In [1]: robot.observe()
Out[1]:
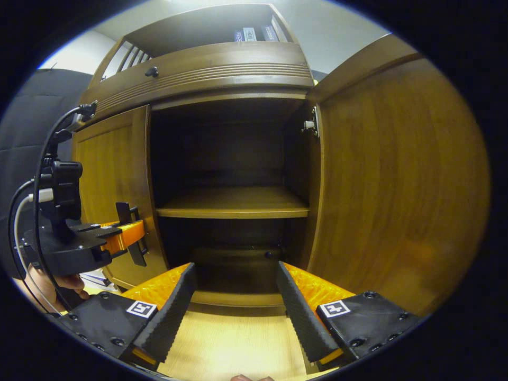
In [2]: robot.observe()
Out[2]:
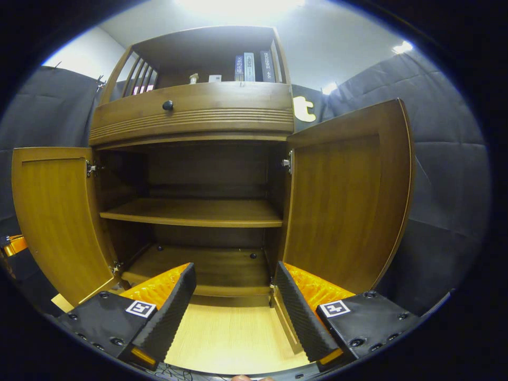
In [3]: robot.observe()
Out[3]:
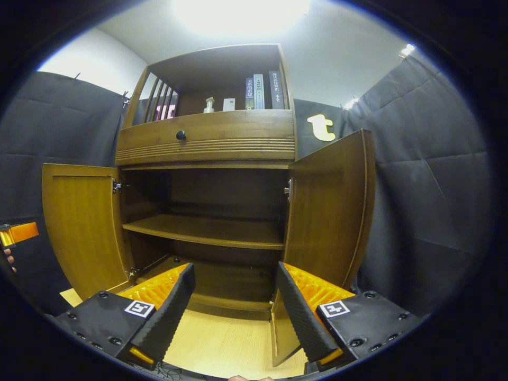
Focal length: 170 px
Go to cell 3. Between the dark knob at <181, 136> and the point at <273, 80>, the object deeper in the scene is the point at <273, 80>.
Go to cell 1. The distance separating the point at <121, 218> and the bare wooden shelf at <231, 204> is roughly 185 millimetres.
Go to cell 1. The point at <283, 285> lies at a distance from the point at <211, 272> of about 333 millimetres.
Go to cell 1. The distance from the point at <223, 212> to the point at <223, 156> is 282 millimetres.
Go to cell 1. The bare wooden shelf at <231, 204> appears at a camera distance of 289 millimetres.
